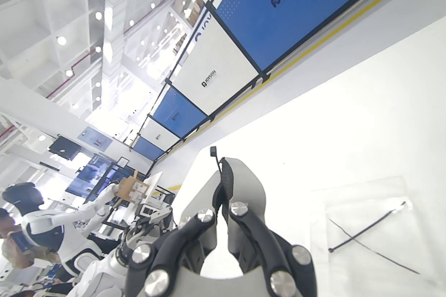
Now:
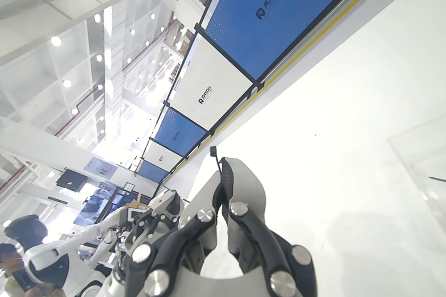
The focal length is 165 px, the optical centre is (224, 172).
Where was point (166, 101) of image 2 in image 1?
[168, 79]
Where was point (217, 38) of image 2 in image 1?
[228, 20]
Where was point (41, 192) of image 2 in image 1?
[31, 155]
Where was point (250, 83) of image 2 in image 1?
[256, 73]
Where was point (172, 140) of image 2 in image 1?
[171, 120]
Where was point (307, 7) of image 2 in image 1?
[323, 2]
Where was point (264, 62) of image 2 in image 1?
[272, 53]
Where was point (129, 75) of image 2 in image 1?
[131, 40]
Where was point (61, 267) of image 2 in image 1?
[56, 233]
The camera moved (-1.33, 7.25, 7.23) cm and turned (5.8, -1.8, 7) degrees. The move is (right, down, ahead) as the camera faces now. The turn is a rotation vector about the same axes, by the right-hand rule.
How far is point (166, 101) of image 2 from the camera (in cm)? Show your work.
Match in image 1: (168, 79)
Lens distortion: small
With the camera's turn undone = (168, 79) rotated by (-5.8, 1.8, -7) degrees = (167, 107)
Disparity in y = 107 - 101 = 6 px, too small to triangulate
Depth by eye ≈ 290.3 cm
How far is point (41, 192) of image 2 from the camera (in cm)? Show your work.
Match in image 1: (31, 155)
Lens distortion: too large to triangulate
Depth by eye ≈ 459.3 cm
